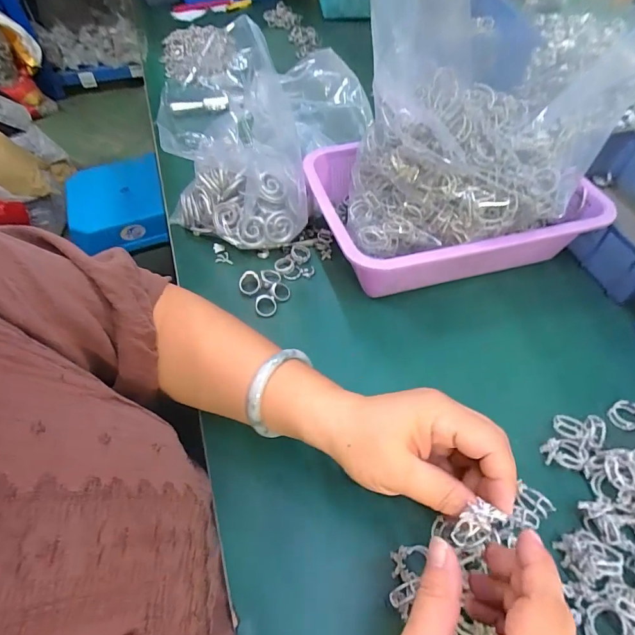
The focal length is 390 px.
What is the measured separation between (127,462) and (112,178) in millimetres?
1029

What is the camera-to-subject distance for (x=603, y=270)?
447 millimetres

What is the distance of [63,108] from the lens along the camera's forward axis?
2.259 metres

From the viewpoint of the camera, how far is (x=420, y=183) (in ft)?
1.259

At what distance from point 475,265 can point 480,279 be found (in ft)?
0.115

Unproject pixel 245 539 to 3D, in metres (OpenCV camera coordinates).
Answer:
(-0.057, 0.176, 0.301)

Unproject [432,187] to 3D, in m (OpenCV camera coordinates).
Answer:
(0.109, -0.122, 0.378)

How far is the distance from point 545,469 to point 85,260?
15.51 inches

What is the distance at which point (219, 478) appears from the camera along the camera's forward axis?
0.323 metres

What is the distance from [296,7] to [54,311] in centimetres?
115.7

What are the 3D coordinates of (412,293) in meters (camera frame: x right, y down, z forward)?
(0.109, -0.027, 0.453)

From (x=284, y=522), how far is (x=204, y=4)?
123.2 centimetres

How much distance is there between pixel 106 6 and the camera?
6.887 feet

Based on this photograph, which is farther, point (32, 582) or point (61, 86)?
point (61, 86)

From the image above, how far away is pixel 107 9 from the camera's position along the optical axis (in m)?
2.073

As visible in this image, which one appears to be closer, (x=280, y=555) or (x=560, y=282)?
(x=280, y=555)

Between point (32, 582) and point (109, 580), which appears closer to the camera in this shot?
point (32, 582)

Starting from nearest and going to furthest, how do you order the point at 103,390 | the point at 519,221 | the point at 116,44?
the point at 103,390
the point at 519,221
the point at 116,44

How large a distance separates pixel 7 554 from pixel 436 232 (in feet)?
1.282

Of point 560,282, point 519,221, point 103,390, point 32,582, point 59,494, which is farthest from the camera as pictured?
point 560,282

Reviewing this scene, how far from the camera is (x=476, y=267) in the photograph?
0.448 metres

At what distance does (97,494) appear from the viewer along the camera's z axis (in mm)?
181

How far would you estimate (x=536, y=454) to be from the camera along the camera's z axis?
33.6 cm
